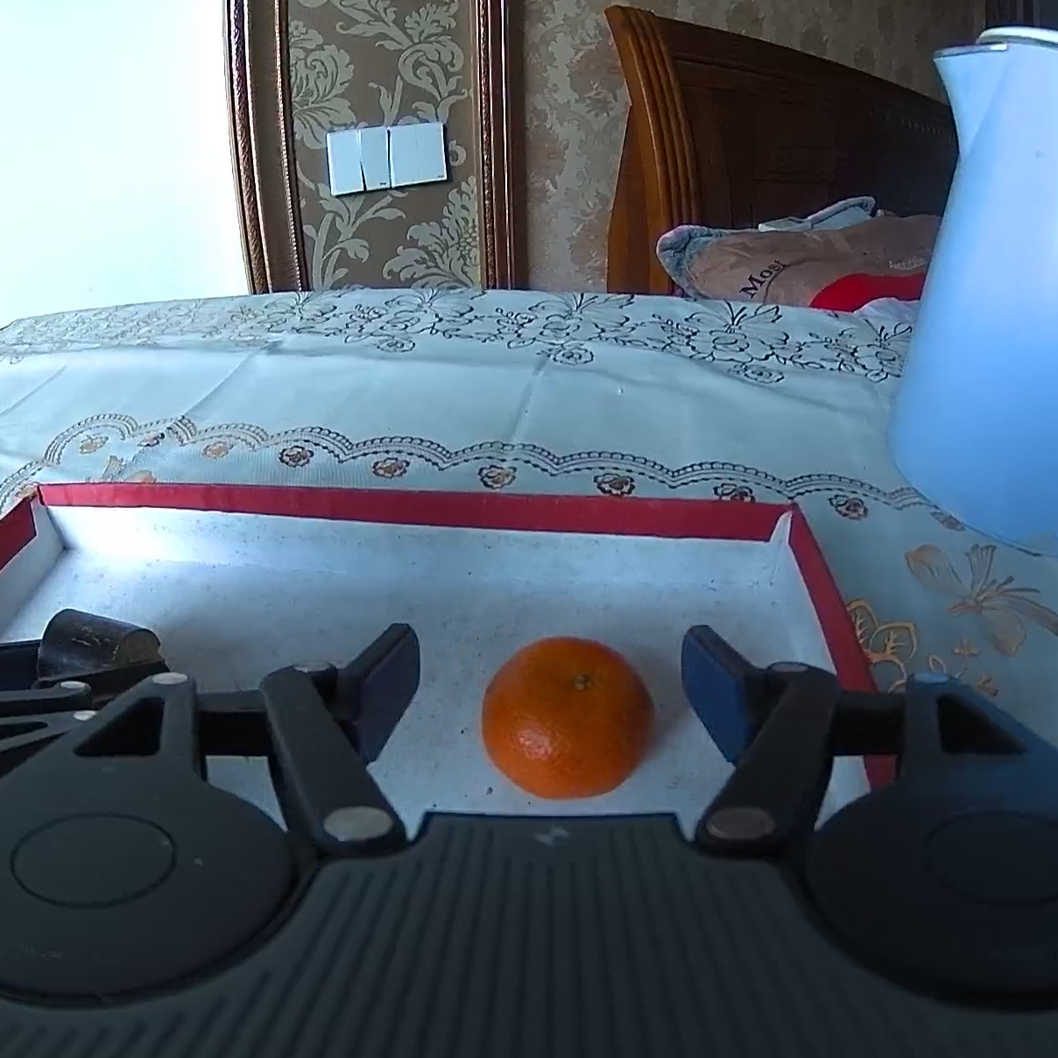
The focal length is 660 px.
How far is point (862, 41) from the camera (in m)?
1.327
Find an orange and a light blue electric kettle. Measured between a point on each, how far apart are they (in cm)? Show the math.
Orange: pixel (567, 711), depth ≈ 14.8 cm
Light blue electric kettle: pixel (1043, 371), depth ≈ 21.9 cm
Difference in the image plane ≈ 23.2 cm
Depth difference = 21.9 − 14.8 = 7.1 cm
Distance = √(difference in the image plane² + depth difference²) = √(23.2² + 7.1²) = 24.3 cm
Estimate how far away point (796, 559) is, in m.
0.207
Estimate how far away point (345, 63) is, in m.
0.721
